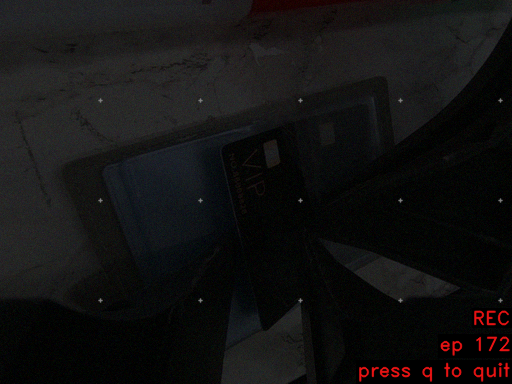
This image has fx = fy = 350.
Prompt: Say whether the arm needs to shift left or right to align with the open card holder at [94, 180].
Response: left

